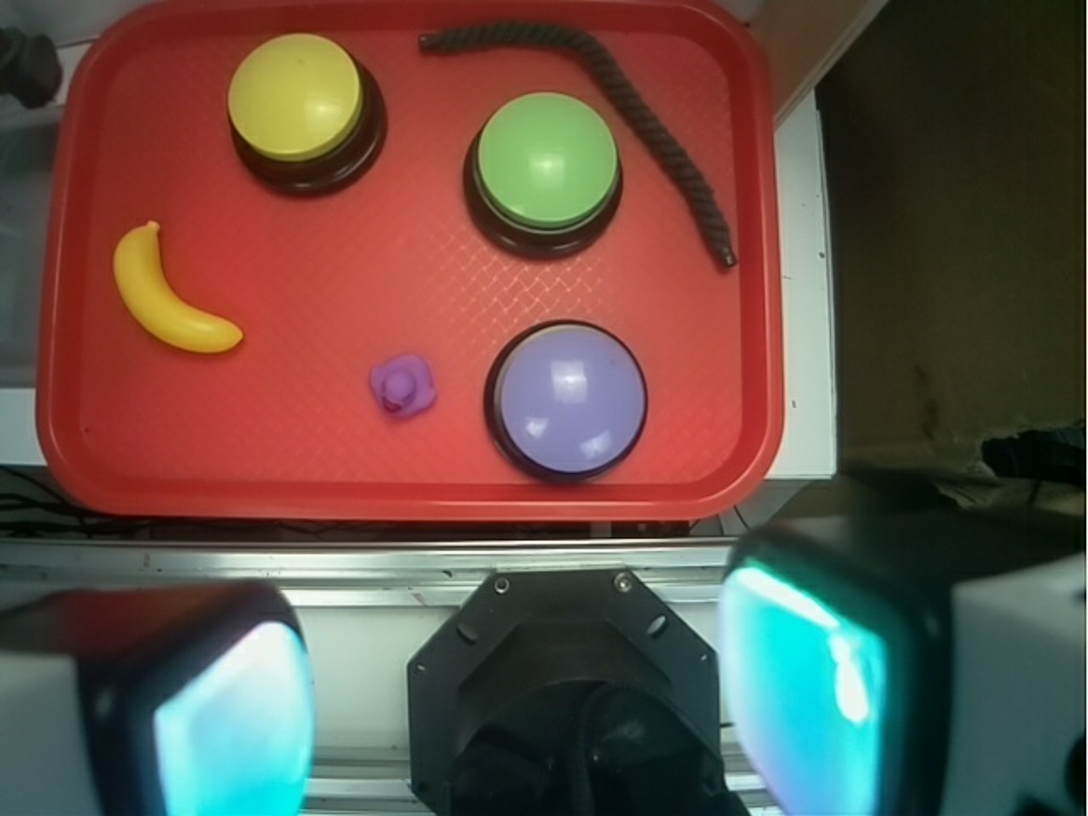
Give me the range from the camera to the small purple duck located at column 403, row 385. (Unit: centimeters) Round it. The camera is 29 centimeters from the small purple duck located at column 403, row 385.
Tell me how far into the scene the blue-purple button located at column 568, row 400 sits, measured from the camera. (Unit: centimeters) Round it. 28 centimeters, roughly.
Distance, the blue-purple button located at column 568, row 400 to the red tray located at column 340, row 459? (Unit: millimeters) Looks like 126 millimeters.
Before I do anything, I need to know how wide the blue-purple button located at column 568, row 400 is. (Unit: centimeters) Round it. Best guess: 8 centimeters.
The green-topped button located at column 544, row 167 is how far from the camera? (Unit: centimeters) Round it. The green-topped button located at column 544, row 167 sits about 28 centimeters away.
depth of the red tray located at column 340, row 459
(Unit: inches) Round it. Its depth is about 12 inches.
